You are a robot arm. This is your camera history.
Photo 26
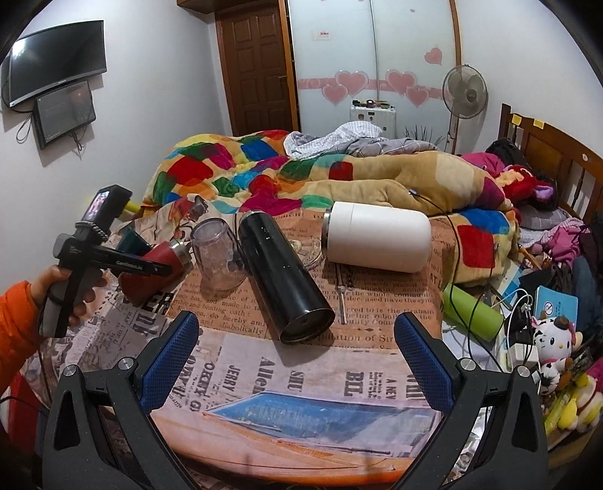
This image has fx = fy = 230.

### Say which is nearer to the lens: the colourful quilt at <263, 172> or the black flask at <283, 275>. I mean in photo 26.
That's the black flask.

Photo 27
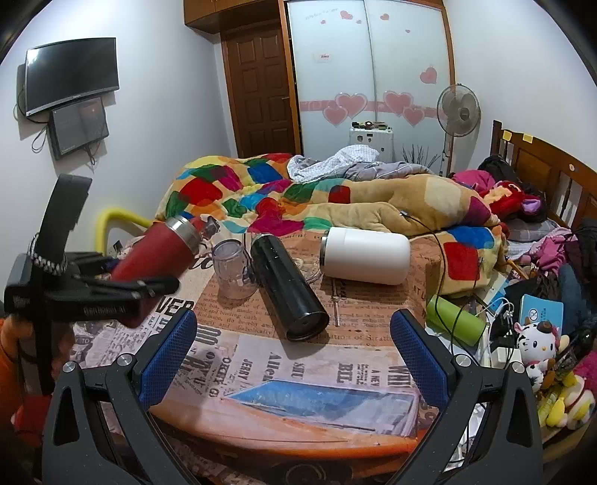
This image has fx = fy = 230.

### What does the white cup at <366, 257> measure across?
The white cup at <366, 257>: about 8.0 cm.

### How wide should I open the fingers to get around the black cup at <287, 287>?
It's about 5.9 cm across.

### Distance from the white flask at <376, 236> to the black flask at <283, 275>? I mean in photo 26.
Straight line: 11.9 cm.

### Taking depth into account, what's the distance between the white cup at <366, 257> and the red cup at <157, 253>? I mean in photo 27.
I get 27.2 cm.

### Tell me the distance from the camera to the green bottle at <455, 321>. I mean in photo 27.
Approximately 39.3 cm.

